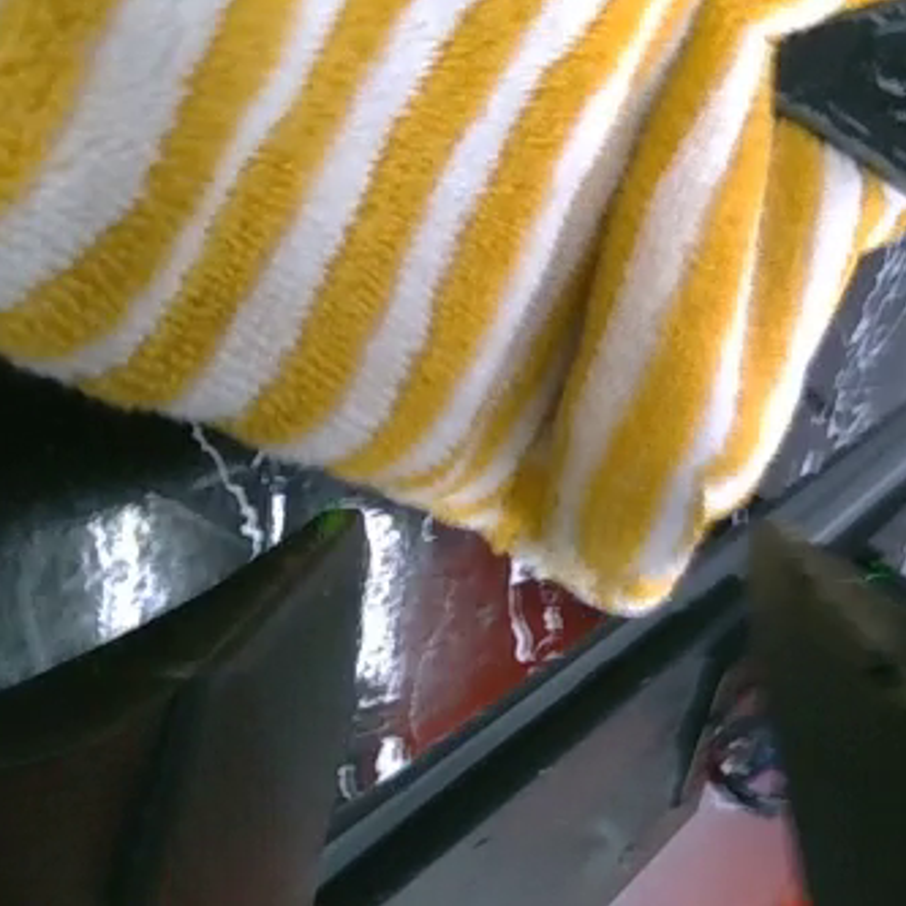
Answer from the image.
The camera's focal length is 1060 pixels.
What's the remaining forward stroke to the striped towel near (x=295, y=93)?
0.5 in
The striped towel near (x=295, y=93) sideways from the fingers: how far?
1.0 in to the left
